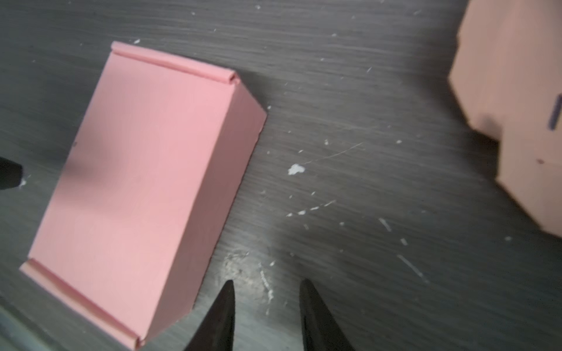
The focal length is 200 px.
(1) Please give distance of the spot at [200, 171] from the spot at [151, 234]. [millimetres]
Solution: 44 millimetres
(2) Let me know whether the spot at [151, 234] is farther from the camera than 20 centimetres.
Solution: no
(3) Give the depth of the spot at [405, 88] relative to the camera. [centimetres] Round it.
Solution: 13 centimetres
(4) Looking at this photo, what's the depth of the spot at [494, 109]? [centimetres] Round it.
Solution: 11 centimetres
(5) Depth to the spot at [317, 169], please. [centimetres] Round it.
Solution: 14 centimetres
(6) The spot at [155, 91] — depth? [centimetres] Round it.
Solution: 12 centimetres
